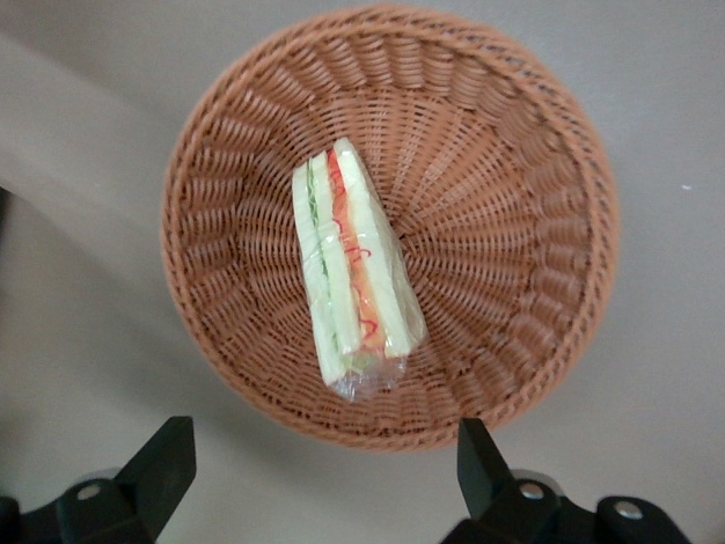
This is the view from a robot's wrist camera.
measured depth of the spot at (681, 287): 12.7 inches.
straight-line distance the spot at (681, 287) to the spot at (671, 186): 2.9 inches.
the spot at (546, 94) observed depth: 9.8 inches.
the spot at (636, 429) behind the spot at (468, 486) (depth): 9.0 inches.
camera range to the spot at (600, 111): 11.6 inches.
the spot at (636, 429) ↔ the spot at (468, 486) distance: 12.0 inches.
